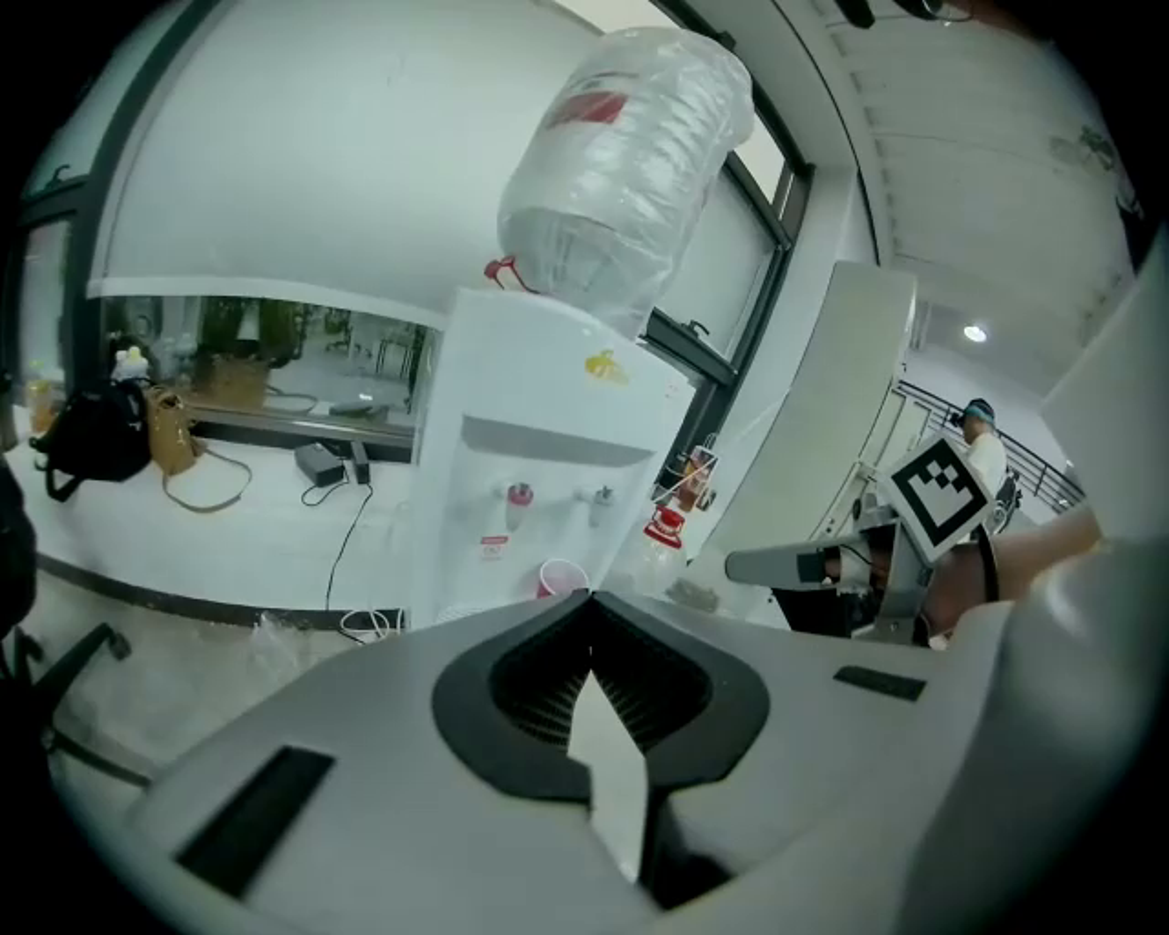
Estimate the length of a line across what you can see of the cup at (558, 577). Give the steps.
True size ≈ 7.0 cm
Endpoints: (539, 577), (587, 577)
Apparent size = 587 − 539 = 48 px
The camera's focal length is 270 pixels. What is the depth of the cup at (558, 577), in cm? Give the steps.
Depth = focal length × true size ÷ apparent size = 270 × 7.0 ÷ 48 = 39.4 cm
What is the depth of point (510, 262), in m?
0.26
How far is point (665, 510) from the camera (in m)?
0.80
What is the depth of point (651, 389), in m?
0.29
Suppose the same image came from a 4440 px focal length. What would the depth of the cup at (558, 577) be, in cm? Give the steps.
Depth = focal length × true size ÷ apparent size = 4440 × 7.0 ÷ 48 = 647.5 cm
